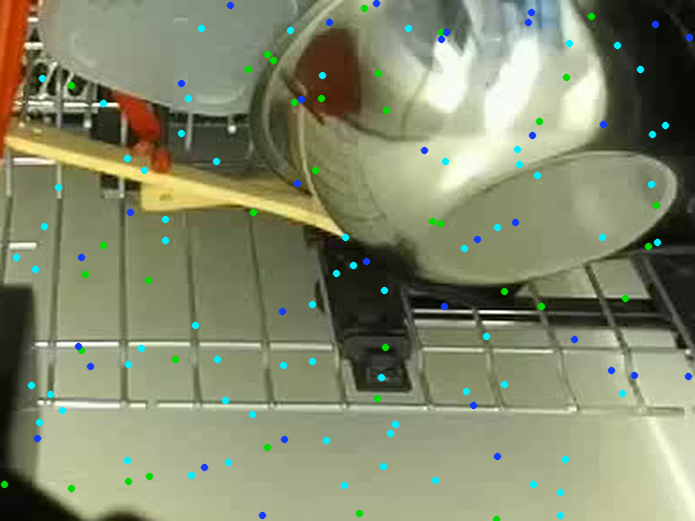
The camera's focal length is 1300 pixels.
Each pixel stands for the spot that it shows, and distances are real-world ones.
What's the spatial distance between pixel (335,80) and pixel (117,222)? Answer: 274 mm
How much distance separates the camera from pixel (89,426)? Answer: 851 mm
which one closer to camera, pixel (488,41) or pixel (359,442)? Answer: pixel (488,41)
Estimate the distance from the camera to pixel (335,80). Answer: 678 mm
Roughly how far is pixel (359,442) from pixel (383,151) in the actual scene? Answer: 264 mm
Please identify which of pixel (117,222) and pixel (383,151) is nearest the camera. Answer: pixel (383,151)
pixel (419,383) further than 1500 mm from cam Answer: no
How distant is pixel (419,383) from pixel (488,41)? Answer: 247 mm
